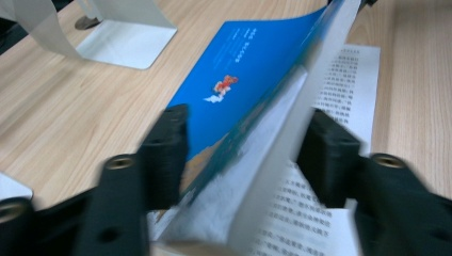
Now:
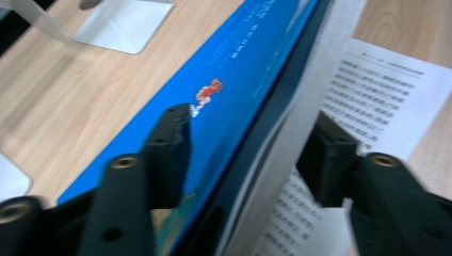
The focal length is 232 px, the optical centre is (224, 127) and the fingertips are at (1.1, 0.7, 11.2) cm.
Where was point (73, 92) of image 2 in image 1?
[76, 103]
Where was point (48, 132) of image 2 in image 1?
[50, 142]
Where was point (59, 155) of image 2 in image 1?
[65, 163]
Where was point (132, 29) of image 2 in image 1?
[137, 49]
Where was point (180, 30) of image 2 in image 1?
[186, 51]
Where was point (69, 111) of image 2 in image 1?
[74, 120]
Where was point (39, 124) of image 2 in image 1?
[38, 134]
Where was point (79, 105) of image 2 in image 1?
[85, 114]
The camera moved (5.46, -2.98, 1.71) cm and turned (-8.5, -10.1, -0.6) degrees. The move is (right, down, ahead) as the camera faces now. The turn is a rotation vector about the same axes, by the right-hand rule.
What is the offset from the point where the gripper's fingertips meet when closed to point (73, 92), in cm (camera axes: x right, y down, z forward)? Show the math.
Match in image 1: (76, 103)
Lens distortion: small
With the camera's turn undone = (76, 103) rotated by (8.5, 10.1, 0.6) degrees = (126, 70)
Shift in x = 126 - 73 = 53 px
Pixels from centre = 126 - 224 = -98 px
Depth = (focal length * move right - pixels from centre * move ahead) / shift = (232 * 5.46 - (-98) * 1.71) / 53 = (1266.72 - (-167.58)) / 53 = 1434.3 / 53 = 27.1 cm
Right of the camera: about -17.9 cm
Down from the camera: about -4.2 cm
From the fingertips = (right, down, depth) - fingertips = (-17.9, -4.2, 27.1) - (1.1, 0.7, 11.2) = (-19.0, -4.9, 15.9) cm
If I closed now, would that point be between the fingertips? no
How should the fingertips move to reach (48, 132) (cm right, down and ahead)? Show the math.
Match in image 1: (50, 142)
Lens distortion: small
With the camera's turn undone = (50, 142) rotated by (8.5, 10.1, 0.6) degrees = (107, 106)
Shift in x = 107 - 48 = 59 px
Pixels from centre = 107 - 224 = -117 px
Depth = (focal length * move right - pixels from centre * move ahead) / shift = (232 * 5.46 - (-117) * 1.71) / 59 = (1266.72 - (-200.07)) / 59 = 1466.79 / 59 = 24.9 cm
Right of the camera: about -19.2 cm
Down from the camera: about 0.6 cm
From the fingertips = (right, down, depth) - fingertips = (-19.2, 0.6, 24.9) - (1.1, 0.7, 11.2) = (-20.3, -0.1, 13.7) cm
If I closed now, would that point be between the fingertips? no
